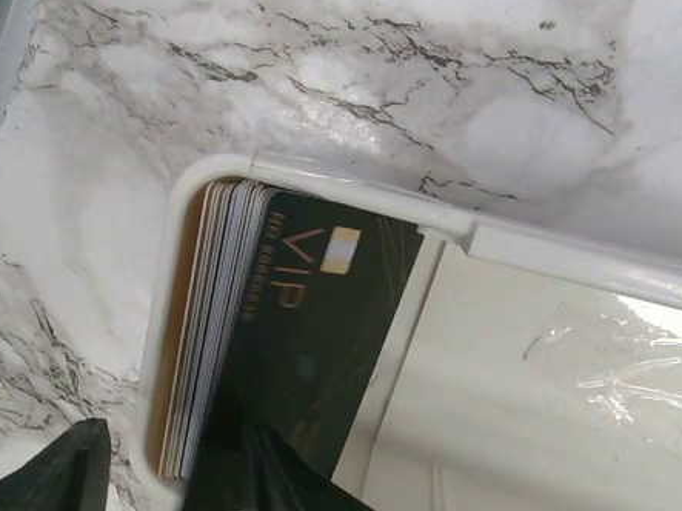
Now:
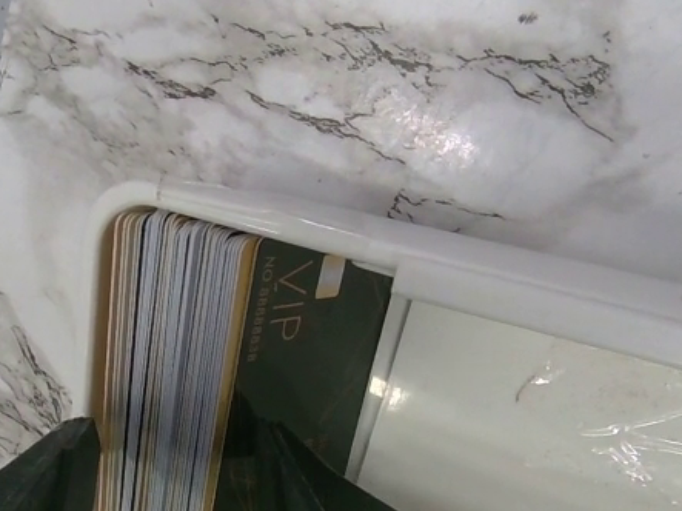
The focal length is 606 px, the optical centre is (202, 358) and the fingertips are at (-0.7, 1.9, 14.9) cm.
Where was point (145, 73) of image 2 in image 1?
[187, 54]
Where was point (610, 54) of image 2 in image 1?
[614, 60]
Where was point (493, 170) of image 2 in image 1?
[510, 156]
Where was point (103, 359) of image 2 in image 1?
[180, 319]
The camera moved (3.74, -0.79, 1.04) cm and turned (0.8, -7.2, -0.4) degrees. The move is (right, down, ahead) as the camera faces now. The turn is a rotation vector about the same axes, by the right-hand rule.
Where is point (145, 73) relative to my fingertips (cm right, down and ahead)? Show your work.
Match in image 1: (187, 54)
Lens distortion: small
With the camera's turn undone = (187, 54) rotated by (-0.8, 7.2, 0.4) degrees = (265, 63)
Shift in x = 265 - 145 = 120 px
Pixels from centre = 265 - 202 = 63 px
Depth = (focal length × move right - pixels from centre × move ahead) / shift = (606 × 3.74 - 63 × 1.04) / 120 = (2266.44 - 65.52) / 120 = 2200.92 / 120 = 18.3 cm
Right of the camera = (x - centre x) × depth / focal length = (145 - 202) × 18.3 / 606 = -1.7 cm
Down from the camera = (y - centre y) × depth / focal length = (73 - 358) × 18.3 / 606 = -8.6 cm
Offset = (right, down, depth) - fingertips = (-1.7, -8.6, 18.3) - (-0.7, 1.9, 14.9) = (-1.0, -10.5, 3.4) cm
Is that point where the fingertips would close? no
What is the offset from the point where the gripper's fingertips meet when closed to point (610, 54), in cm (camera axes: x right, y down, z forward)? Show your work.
Match in image 1: (614, 60)
Lens distortion: small
With the camera's turn undone = (614, 60) rotated by (-0.8, 7.2, 0.4) degrees = (735, 44)
Shift in x = 735 - 610 = 125 px
Pixels from centre = 735 - 202 = 533 px
Depth = (focal length × move right - pixels from centre × move ahead) / shift = (606 × 3.74 - 533 × 1.04) / 125 = (2266.44 - 554.32) / 125 = 1712.12 / 125 = 13.7 cm
Right of the camera = (x - centre x) × depth / focal length = (610 - 202) × 13.7 / 606 = 9.2 cm
Down from the camera = (y - centre y) × depth / focal length = (54 - 358) × 13.7 / 606 = -6.9 cm
Offset = (right, down, depth) - fingertips = (9.2, -6.9, 13.7) - (-0.7, 1.9, 14.9) = (9.9, -8.8, -1.2) cm
Is that point where the fingertips would close? no
